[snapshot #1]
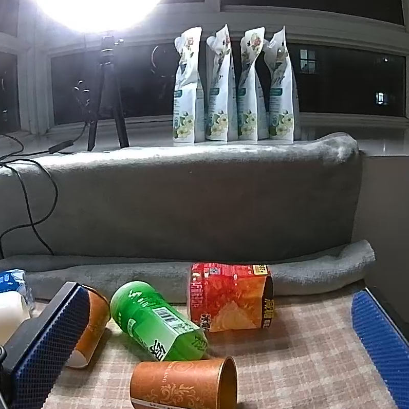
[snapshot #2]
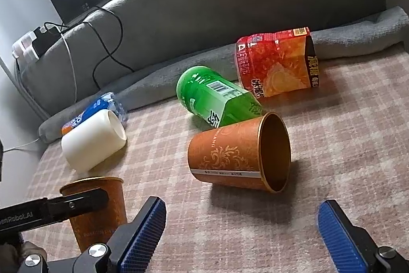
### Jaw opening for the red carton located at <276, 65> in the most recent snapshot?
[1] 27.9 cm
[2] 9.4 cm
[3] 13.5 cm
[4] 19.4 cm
2

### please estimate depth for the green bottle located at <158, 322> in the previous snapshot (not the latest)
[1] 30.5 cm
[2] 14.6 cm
1

